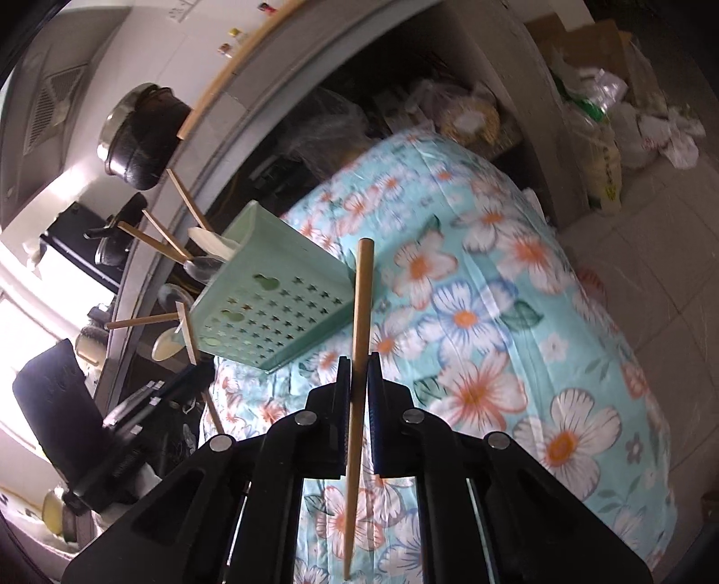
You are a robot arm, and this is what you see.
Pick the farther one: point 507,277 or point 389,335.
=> point 389,335
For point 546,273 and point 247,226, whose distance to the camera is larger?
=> point 247,226
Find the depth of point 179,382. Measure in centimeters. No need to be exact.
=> 15 cm
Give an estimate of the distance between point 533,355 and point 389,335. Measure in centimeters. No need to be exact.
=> 12 cm
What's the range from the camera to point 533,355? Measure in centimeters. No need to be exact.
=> 14 cm
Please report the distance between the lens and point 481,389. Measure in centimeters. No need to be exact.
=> 16 cm
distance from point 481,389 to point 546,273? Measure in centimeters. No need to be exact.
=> 9 cm
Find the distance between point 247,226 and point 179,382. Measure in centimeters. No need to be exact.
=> 16 cm
